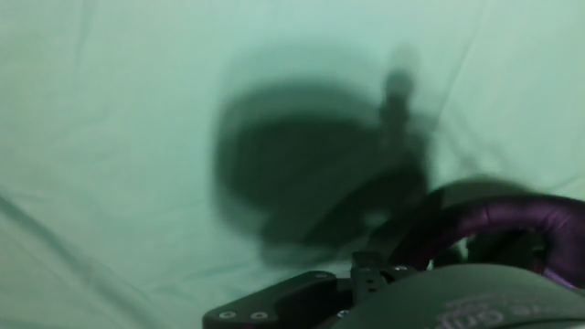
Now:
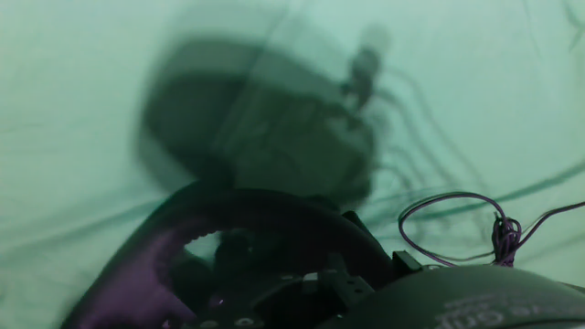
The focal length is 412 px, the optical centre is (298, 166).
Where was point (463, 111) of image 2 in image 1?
out of view
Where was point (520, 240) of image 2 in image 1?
out of view
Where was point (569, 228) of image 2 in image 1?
out of view
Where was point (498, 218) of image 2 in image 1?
out of view
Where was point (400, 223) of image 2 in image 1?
out of view
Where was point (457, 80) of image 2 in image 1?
out of view
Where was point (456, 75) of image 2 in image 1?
out of view
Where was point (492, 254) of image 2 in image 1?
out of view
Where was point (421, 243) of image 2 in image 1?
out of view
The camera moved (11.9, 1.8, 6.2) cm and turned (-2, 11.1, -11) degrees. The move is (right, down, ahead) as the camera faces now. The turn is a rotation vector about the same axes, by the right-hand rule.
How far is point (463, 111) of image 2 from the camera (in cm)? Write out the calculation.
Same point in image 1: out of view, so can't triangulate
Estimated depth ≈ 40.3 cm
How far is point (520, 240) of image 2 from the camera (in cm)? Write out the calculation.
Same point in image 1: out of view, so can't triangulate
Estimated depth ≈ 46.8 cm
